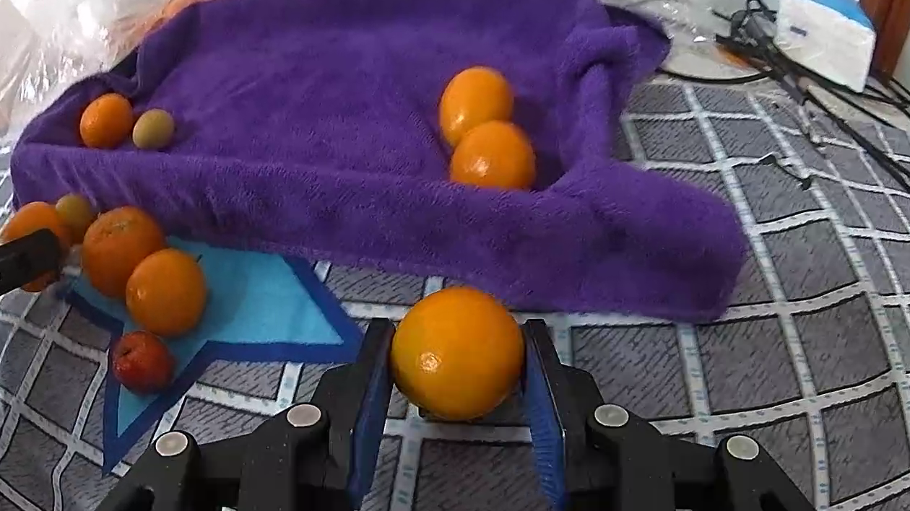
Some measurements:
(1) If you cut out the orange at x=458, y=347 and the small red fruit at x=141, y=357 and pasted them in a row reversing their left-to-right order, which would be leftmost, the orange at x=458, y=347 or the small red fruit at x=141, y=357?
(A) the small red fruit (B) the orange
Solution: B
(2) Would sliding the small red fruit at x=141, y=357 leftward in the image start closing the horizontal gap to the orange at x=458, y=347?
(A) no (B) yes
Solution: A
